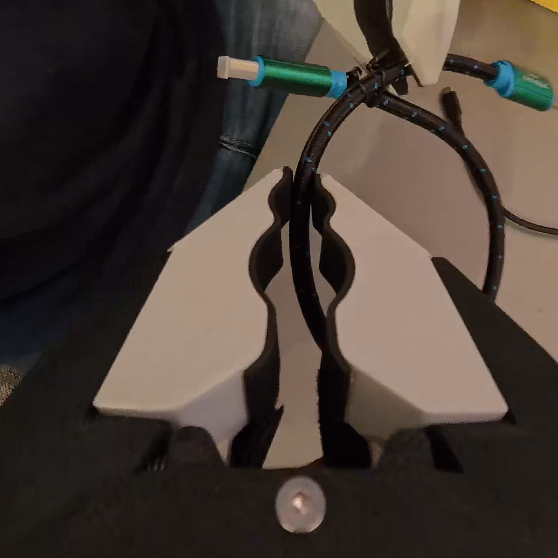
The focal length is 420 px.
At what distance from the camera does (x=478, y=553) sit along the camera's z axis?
5.0 centimetres

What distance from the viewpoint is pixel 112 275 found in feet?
1.117

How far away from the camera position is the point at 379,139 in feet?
1.056

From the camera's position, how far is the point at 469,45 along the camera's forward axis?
1.081ft

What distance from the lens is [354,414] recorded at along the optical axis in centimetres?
7.6

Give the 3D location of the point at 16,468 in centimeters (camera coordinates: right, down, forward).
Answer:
(-3.5, 2.4, 6.3)

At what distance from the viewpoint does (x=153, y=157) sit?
328 millimetres

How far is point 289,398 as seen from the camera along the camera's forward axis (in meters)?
0.290

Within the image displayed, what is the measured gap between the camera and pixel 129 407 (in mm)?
69

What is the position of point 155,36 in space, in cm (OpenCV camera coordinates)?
(-10.2, -20.4, 32.5)

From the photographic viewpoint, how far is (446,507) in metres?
0.053

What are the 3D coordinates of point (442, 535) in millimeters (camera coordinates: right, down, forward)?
(19, 28, 52)
